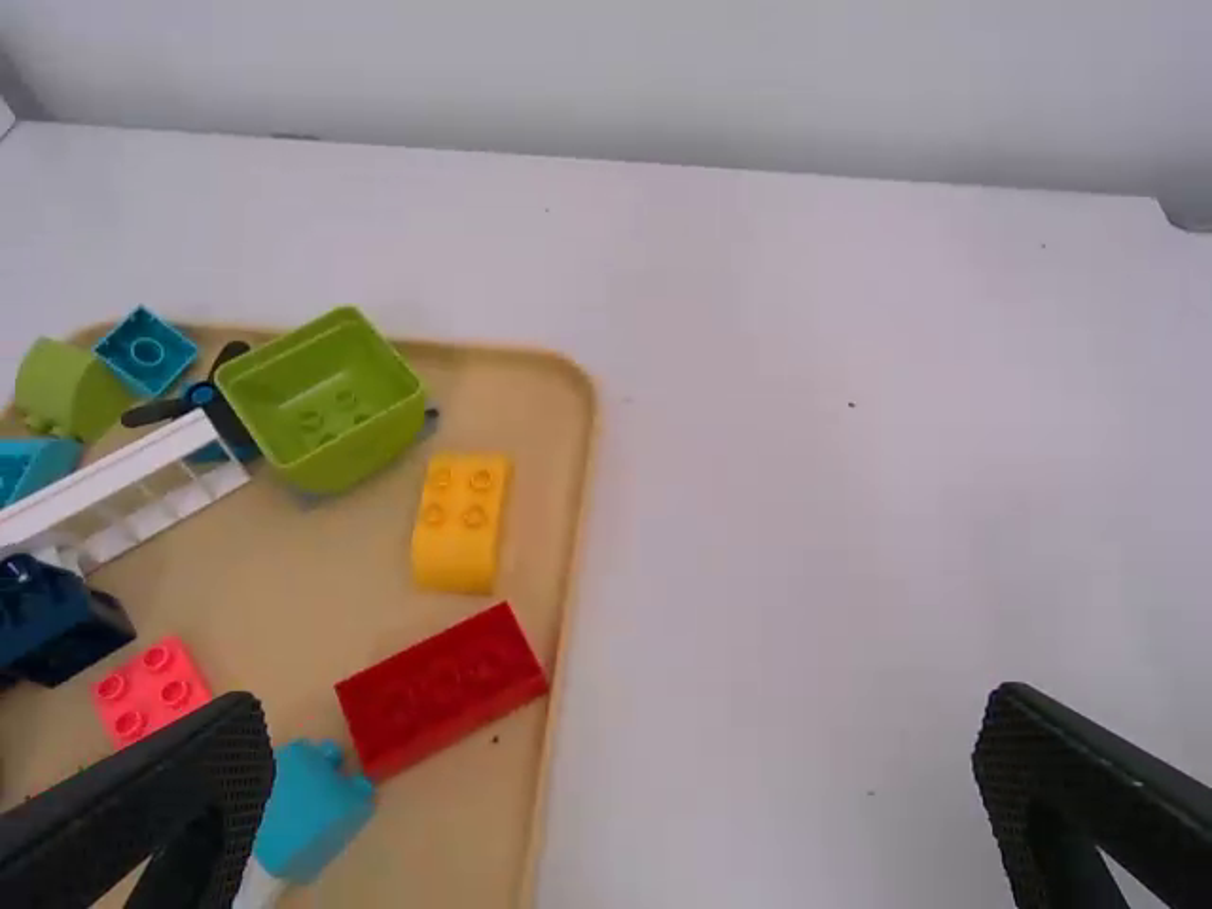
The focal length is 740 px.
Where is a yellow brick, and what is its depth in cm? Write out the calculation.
Location: (463, 519)
Endpoints: (449, 591), (468, 453)
Size in pixels = sqrt((468 - 449)^2 + (591 - 453)^2) = 139 px
True size ≈ 5.7 cm
Distance = focal length * true size / size in pixels = 740 * 5.7 / 139 = 30.3 cm
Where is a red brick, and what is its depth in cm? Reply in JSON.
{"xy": [444, 690], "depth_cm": 25.0}
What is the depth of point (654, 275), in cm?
40.2
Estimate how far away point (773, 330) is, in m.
0.379
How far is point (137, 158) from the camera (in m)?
0.463
